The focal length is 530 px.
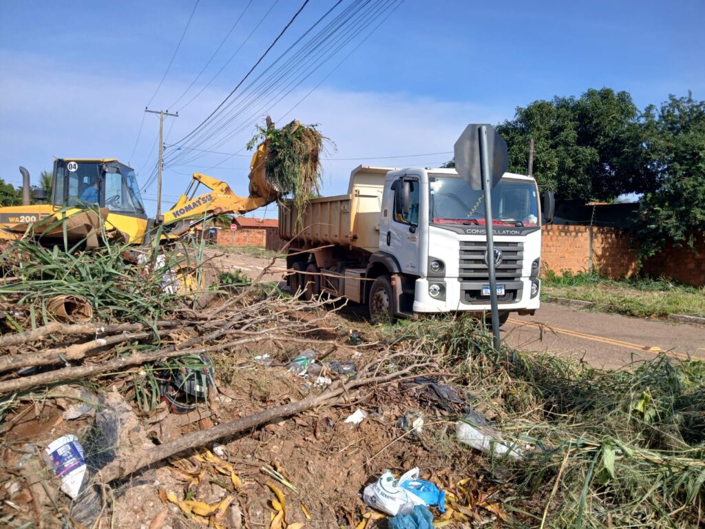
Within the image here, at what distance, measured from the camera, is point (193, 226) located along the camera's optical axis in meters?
6.34

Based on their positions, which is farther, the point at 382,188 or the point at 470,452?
the point at 382,188

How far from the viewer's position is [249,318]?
14.6 feet

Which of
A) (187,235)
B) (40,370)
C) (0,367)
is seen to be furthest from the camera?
(187,235)

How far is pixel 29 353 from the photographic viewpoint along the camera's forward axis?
3.34 m

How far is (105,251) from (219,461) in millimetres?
2110

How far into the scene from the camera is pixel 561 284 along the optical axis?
17453 mm

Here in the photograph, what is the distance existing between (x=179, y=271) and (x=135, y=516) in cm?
229

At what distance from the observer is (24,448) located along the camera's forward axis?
2900mm

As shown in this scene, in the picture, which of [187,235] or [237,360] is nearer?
[237,360]

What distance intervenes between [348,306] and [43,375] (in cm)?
812

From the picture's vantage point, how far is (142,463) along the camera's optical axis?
9.71 ft

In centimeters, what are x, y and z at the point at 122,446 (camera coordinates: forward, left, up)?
(308, 133, -106)

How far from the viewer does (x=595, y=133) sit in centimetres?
2333

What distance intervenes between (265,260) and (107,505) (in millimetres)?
25568

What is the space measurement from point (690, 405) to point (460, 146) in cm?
328

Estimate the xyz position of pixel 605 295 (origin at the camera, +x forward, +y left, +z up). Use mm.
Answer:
(13953, -6656, -824)

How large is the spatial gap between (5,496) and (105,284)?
1.71m

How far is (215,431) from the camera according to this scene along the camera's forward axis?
3.32 metres

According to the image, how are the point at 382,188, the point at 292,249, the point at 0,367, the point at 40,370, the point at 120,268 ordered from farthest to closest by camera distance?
the point at 292,249 > the point at 382,188 > the point at 120,268 > the point at 40,370 > the point at 0,367

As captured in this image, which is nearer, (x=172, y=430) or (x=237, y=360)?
(x=172, y=430)

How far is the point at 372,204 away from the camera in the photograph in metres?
9.73

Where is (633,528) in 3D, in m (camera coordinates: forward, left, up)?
(2.92, -1.54, -1.45)
